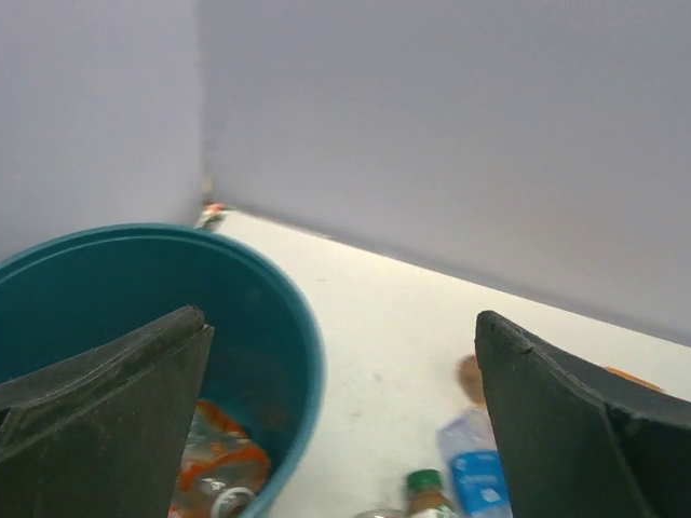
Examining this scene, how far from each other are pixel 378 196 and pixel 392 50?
21.7cm

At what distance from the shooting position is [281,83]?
0.610 metres

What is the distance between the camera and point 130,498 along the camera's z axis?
9.9cm

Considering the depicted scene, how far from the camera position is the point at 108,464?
91 mm

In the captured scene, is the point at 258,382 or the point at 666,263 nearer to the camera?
the point at 258,382

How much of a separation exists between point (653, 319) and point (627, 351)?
0.246 feet

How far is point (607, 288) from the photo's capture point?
71.4 centimetres

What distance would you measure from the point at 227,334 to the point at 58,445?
0.345m

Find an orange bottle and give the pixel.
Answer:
[218, 465]

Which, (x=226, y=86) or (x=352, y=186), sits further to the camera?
(x=352, y=186)

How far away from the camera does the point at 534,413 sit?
0.322 ft

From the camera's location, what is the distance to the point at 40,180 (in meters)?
0.398

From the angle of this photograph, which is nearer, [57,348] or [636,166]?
[57,348]

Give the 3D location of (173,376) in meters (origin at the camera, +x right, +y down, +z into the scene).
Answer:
(-0.045, 0.030, 0.122)

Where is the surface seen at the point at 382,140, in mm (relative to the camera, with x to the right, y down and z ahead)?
(51, -159, 632)

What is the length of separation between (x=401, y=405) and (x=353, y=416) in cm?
6.5

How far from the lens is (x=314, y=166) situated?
692 millimetres

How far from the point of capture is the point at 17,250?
395 mm
